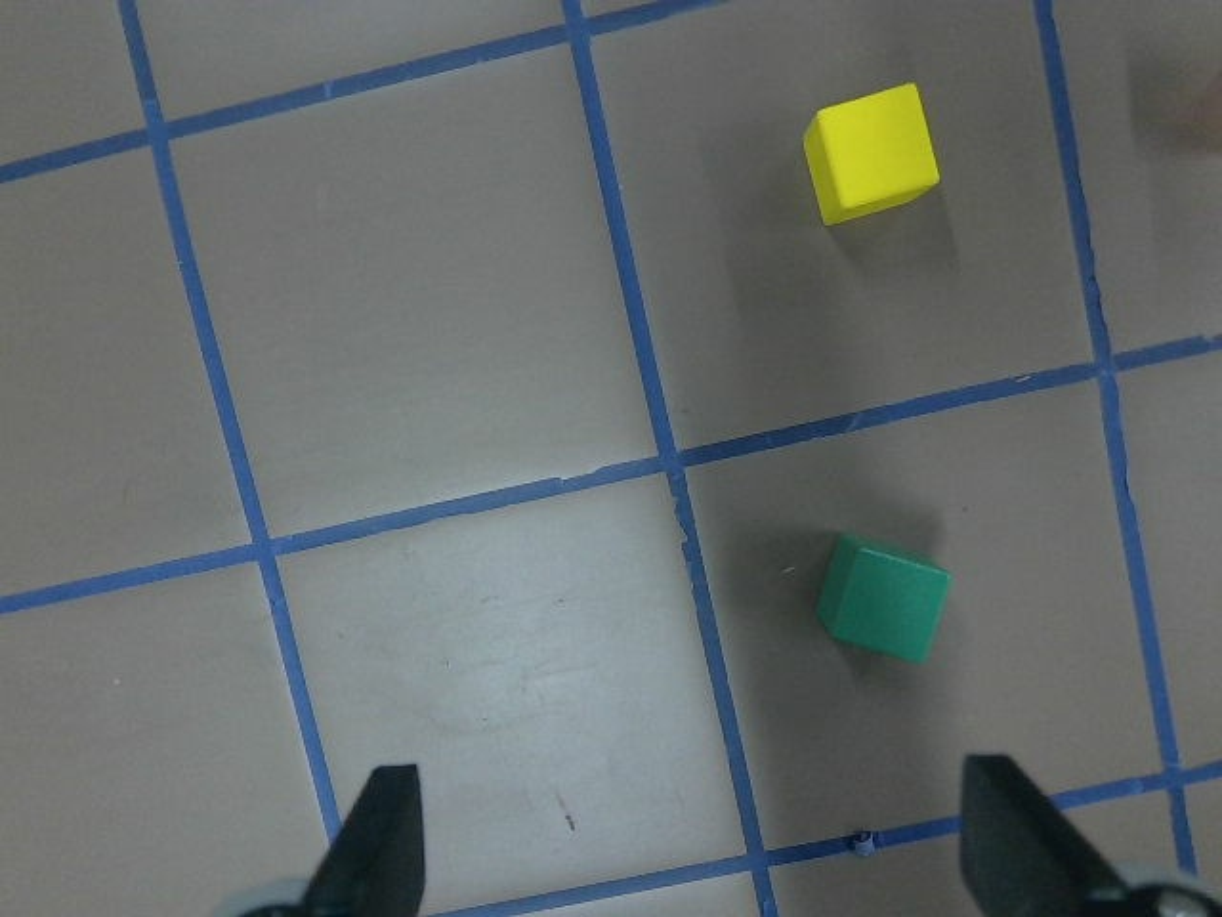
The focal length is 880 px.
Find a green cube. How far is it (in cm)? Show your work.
Position in the image: (884, 593)
Edges: (824, 580), (939, 616)
Size in pixels = √((939 - 824)² + (616 - 580)²) = 121 px
True size ≈ 6.1 cm
Depth = focal length · true size / size in pixels = 880 · 6.1 / 121 = 44.4 cm
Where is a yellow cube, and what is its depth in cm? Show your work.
Position in the image: (867, 144)
Edges: (810, 171), (928, 136)
Size in pixels = √((928 - 810)² + (171 - 136)²) = 123 px
True size ≈ 5.9 cm
Depth = focal length · true size / size in pixels = 880 · 5.9 / 123 = 42.2 cm
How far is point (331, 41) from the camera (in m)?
0.48
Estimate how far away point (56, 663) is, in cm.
51.8
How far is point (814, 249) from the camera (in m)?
0.48
